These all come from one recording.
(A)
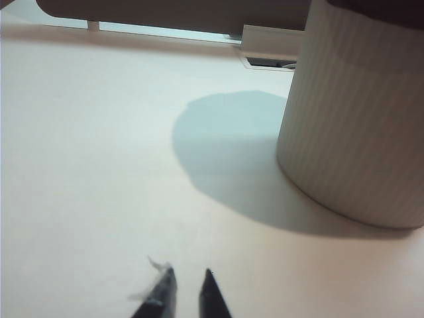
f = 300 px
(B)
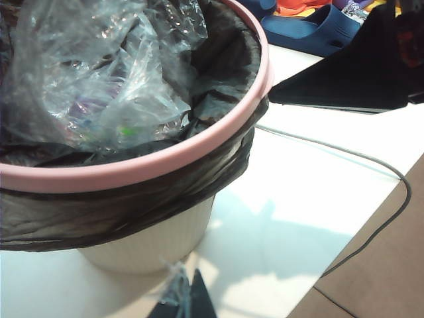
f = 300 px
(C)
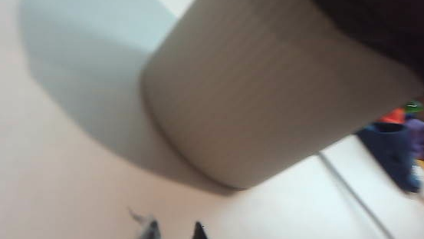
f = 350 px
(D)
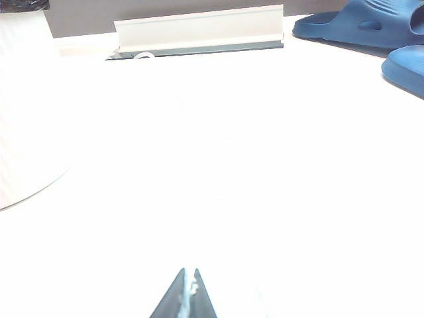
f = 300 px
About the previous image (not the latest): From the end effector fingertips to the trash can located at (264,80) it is 7.0 inches.
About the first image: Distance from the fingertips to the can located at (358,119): 7.9 inches.
